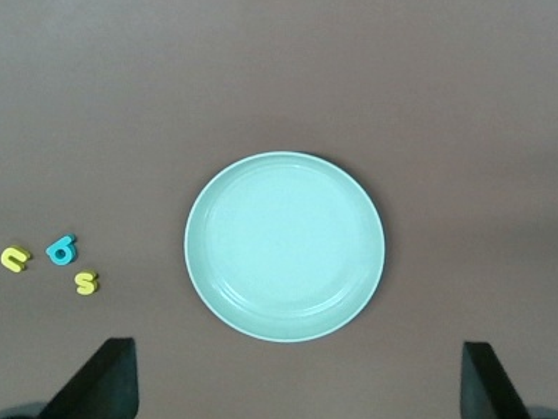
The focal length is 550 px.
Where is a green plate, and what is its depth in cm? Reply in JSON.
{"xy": [283, 247], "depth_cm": 56.6}
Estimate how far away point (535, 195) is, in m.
0.55
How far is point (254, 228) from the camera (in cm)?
56.3
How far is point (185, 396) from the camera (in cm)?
61.0
